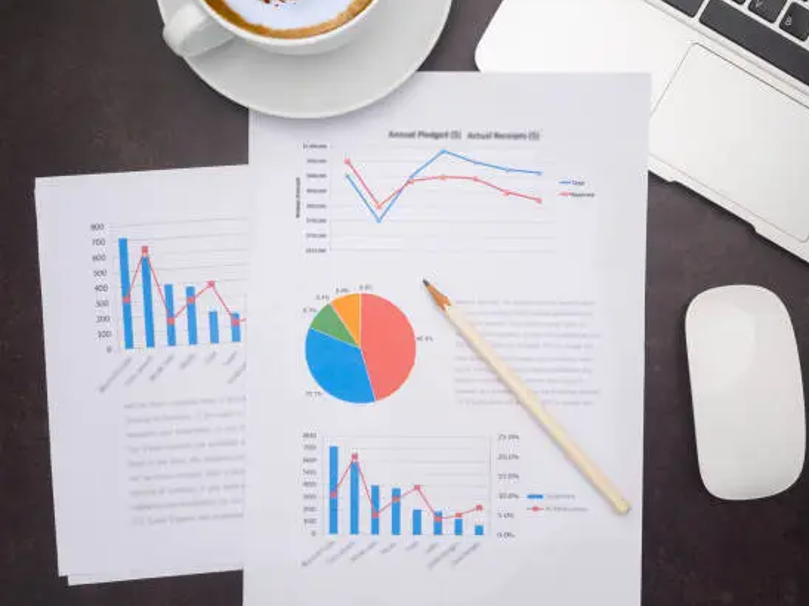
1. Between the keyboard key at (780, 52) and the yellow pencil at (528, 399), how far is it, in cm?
Somewhere around 22.6 cm.
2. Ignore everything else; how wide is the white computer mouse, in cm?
Just about 5.7 cm.
